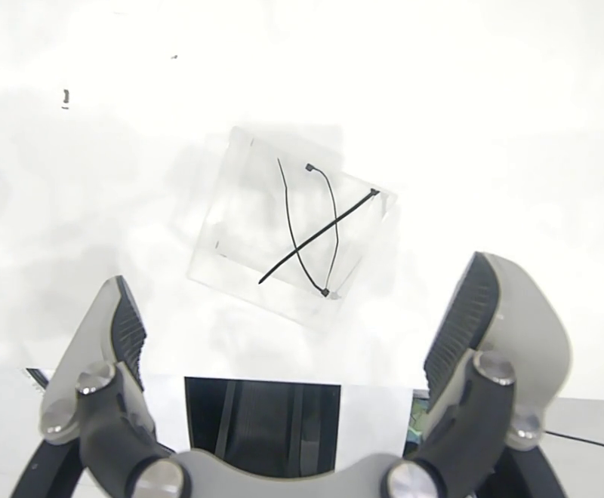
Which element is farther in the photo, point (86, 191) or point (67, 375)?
point (86, 191)

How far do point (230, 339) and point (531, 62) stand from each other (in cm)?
26.4

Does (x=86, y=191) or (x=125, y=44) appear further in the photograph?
(x=86, y=191)

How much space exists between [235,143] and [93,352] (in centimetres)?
16.0

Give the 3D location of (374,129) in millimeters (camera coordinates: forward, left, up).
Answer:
(208, -44, 73)

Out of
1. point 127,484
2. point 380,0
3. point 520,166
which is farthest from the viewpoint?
point 520,166

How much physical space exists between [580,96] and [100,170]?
0.298 m

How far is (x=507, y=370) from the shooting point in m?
0.075

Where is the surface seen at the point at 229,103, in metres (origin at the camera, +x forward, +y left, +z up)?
(0.208, 0.046, 0.090)

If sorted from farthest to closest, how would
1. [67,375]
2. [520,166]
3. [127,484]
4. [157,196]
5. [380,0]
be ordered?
[157,196]
[520,166]
[380,0]
[67,375]
[127,484]

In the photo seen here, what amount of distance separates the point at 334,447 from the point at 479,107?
682 millimetres

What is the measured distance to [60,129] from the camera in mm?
219

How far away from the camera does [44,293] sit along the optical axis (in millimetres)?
260

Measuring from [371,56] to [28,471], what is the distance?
0.225 metres

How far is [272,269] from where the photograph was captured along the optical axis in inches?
9.18

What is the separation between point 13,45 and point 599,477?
1728 millimetres

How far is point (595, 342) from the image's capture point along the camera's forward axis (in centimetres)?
24.3

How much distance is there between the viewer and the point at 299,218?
230mm

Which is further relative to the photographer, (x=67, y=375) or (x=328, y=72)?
(x=328, y=72)

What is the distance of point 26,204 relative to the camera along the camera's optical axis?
9.34 inches

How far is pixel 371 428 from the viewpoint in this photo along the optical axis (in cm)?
68.2

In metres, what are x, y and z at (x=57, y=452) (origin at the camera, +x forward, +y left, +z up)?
(0.075, 0.056, -0.047)

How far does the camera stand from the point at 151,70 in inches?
8.03
